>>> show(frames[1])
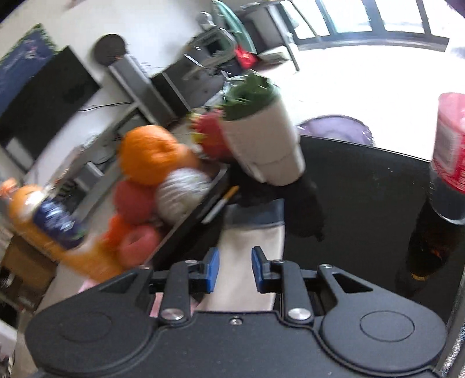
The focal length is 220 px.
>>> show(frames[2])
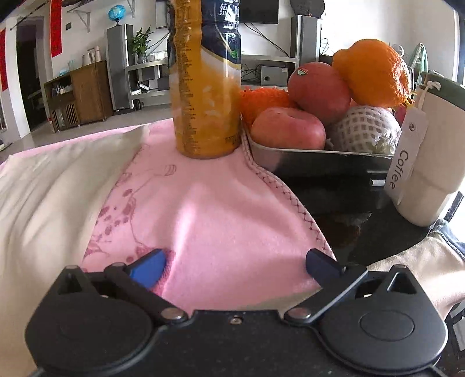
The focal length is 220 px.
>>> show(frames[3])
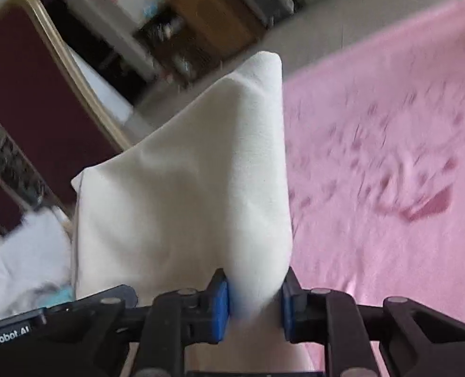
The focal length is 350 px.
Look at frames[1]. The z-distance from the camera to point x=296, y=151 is 10.8 in.
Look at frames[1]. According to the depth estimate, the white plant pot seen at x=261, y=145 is 10.0 in from the camera.
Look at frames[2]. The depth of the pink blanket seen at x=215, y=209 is 7.4 in.
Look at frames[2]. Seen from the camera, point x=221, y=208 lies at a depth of 7.5 in.
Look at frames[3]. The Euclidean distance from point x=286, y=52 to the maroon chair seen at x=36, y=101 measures 58.5 in.
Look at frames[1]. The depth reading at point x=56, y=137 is 59.9 in.
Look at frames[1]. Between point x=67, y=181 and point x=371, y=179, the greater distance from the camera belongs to point x=67, y=181.
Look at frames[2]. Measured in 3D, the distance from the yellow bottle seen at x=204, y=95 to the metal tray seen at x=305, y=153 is 5.0 in.
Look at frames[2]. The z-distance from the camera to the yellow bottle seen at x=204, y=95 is 8.6 in.
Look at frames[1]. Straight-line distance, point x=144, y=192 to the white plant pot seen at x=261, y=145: 7.6 in.
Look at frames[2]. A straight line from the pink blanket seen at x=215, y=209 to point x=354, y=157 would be 6.1 in long.
